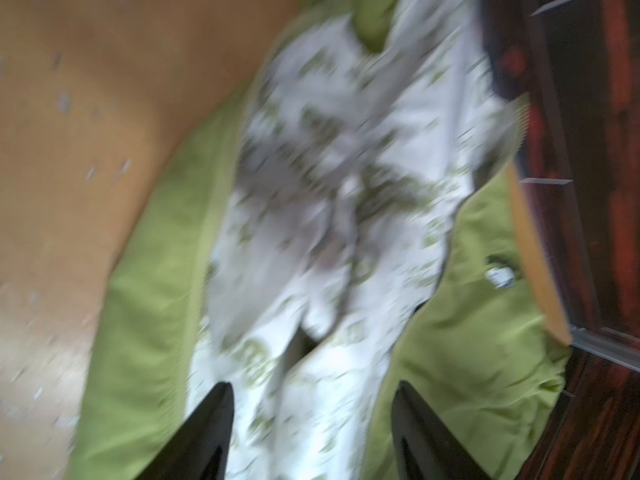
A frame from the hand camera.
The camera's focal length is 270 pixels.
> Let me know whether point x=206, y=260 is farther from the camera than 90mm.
Yes
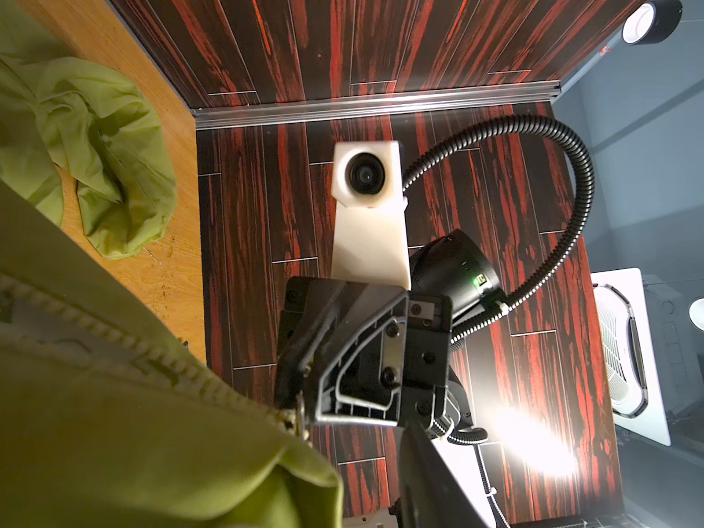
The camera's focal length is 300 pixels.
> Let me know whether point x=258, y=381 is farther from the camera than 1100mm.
No
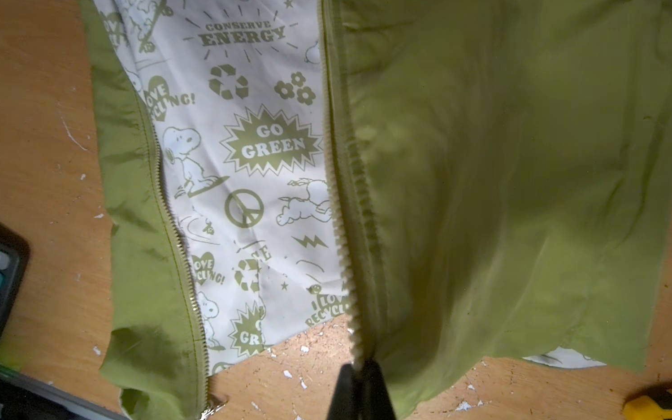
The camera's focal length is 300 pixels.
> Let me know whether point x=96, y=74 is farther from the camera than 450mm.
No
